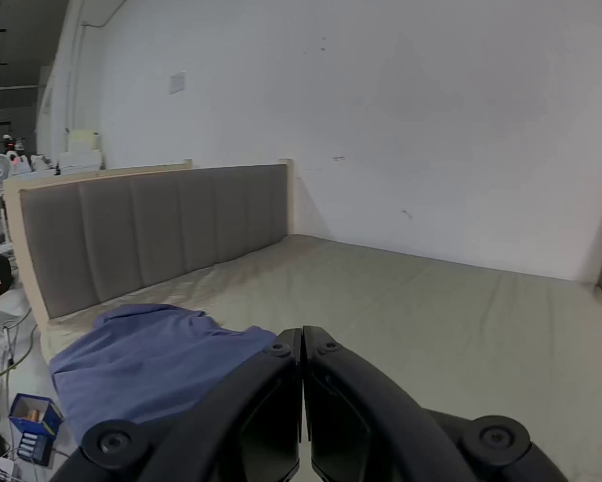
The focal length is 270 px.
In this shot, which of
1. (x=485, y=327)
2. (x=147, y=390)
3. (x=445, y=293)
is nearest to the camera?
(x=147, y=390)

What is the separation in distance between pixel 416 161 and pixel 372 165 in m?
0.195

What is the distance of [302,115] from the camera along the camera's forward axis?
4.017 feet

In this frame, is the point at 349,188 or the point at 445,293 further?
the point at 349,188

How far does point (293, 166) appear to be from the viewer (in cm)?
132.7

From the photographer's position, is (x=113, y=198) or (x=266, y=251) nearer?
(x=113, y=198)

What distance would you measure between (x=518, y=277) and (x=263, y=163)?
134.1 centimetres

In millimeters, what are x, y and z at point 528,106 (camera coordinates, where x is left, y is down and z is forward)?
(-845, -472, 671)

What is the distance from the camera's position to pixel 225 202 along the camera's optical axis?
98.5 centimetres

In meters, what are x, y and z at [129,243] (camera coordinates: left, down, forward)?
(0.504, 0.018, 0.695)

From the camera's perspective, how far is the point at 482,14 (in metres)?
0.631

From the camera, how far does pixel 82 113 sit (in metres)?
2.885

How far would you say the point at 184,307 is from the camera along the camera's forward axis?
0.675 metres

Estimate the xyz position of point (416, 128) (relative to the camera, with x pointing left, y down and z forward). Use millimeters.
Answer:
(-467, -445, 955)

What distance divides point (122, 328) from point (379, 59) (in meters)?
1.303

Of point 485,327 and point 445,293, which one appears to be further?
point 445,293

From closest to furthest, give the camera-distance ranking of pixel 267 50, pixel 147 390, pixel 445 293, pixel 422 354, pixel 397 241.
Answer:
pixel 147 390, pixel 422 354, pixel 445 293, pixel 397 241, pixel 267 50

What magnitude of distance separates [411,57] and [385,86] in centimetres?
17.3

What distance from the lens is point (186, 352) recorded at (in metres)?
0.486

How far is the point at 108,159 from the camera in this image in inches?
115.18

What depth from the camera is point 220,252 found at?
1.004m

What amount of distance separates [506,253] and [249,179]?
1.087 meters

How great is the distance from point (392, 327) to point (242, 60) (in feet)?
5.160
